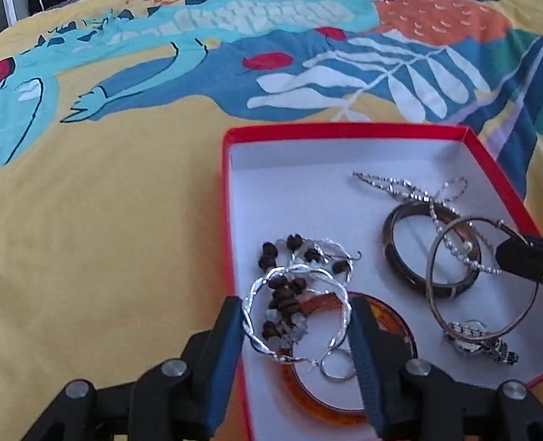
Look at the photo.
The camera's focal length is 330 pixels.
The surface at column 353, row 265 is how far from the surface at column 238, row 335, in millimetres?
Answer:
It's about 117 mm.
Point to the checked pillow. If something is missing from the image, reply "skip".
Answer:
skip
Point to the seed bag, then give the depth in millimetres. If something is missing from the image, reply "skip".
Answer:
skip
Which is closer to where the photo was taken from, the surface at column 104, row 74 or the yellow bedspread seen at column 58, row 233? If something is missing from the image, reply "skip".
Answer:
The yellow bedspread seen at column 58, row 233 sits closer.
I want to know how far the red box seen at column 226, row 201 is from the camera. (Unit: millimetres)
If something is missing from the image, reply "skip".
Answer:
It's about 193 mm away.
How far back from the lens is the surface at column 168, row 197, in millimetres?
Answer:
233 mm, roughly.
